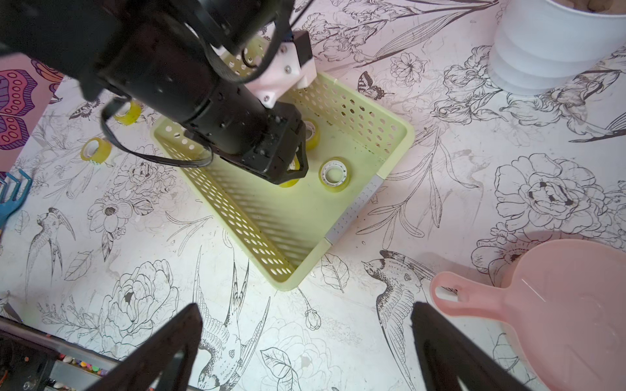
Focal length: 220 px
is the tape seen at (333, 170) more right than the gripper fingers
=> Yes
How far ahead along the tool axis is the tape seen at (333, 170) from the TCP?
=> 23.5 centimeters.
